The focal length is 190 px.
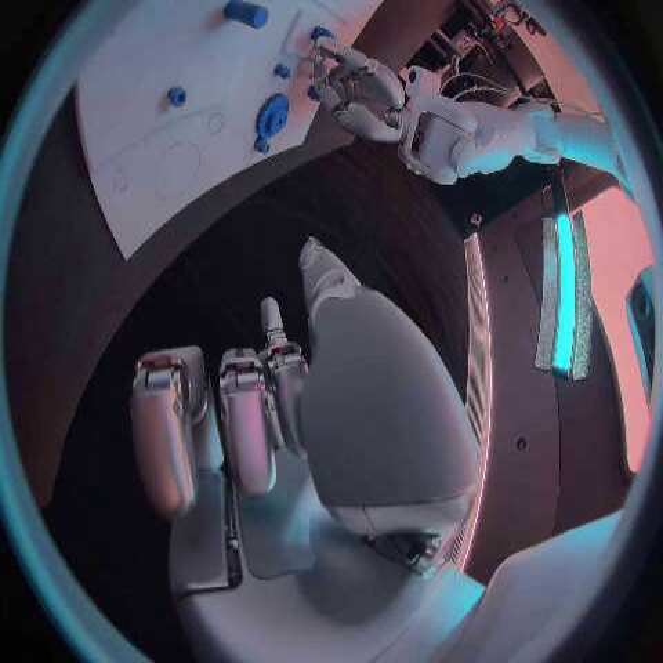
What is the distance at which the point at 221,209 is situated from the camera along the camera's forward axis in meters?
0.297

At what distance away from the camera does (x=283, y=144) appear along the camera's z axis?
0.302 meters

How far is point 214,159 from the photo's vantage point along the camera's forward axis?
0.609 feet

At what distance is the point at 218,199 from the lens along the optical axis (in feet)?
0.915

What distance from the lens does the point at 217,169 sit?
0.204 metres

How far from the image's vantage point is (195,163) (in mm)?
161

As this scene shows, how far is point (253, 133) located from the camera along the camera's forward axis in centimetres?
20.9

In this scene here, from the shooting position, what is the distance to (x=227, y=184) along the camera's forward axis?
0.275m

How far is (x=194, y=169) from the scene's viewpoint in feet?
0.540
